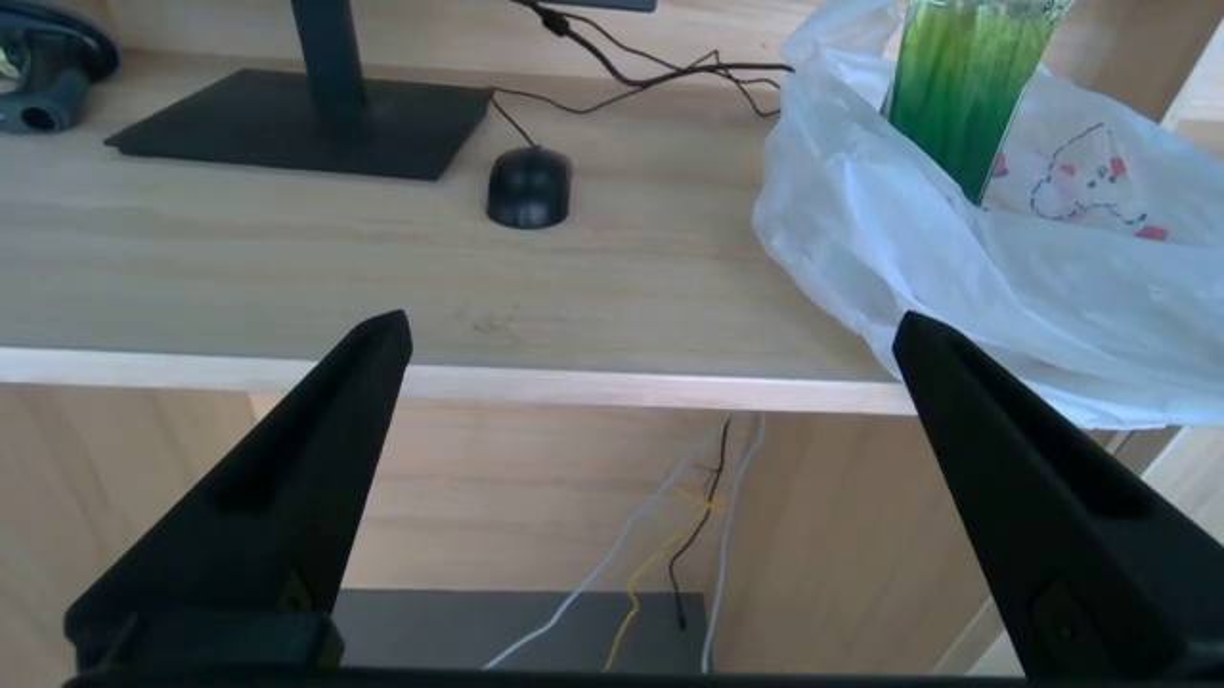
Q1. Could you check if the black mouse is to the left or right of the bag at (1068, 270) in this image?
a. left
b. right
A1. a

Q2. Is the black mouse slimmer than 20 millimeters?
a. No
b. Yes
A2. a

Q3. Toward the bag at (1068, 270): does the black mouse go closer to the camera or farther from the camera?
a. closer
b. farther
A3. a

